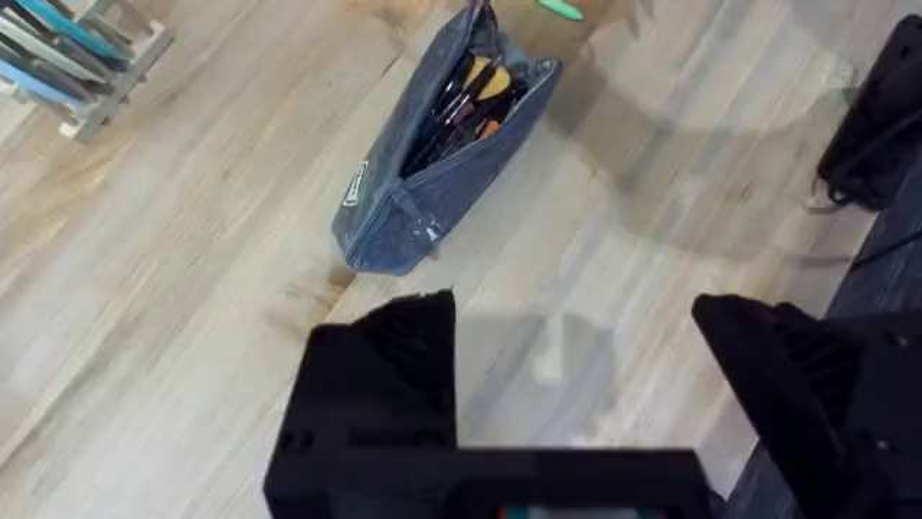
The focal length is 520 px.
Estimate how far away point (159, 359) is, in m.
0.43
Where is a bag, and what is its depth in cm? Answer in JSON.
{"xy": [401, 209], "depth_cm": 37.1}
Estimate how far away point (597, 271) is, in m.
0.46
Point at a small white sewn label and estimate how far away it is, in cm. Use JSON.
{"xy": [350, 202], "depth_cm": 41.3}
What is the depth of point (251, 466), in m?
0.42
